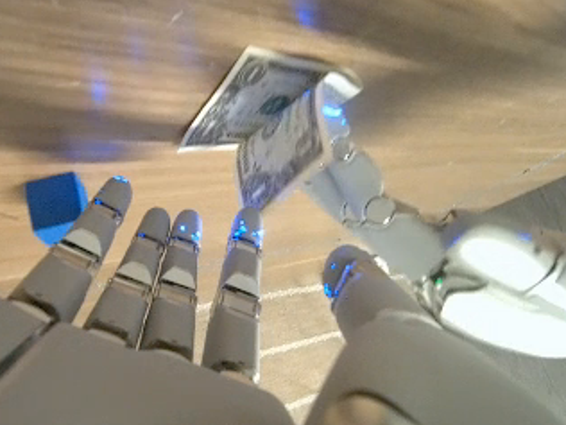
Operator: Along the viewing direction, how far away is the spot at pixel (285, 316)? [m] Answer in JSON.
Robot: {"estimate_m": 0.873}
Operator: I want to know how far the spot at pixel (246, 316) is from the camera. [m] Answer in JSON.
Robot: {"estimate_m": 0.106}
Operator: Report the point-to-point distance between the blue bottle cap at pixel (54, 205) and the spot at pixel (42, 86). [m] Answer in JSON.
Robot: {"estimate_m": 0.061}
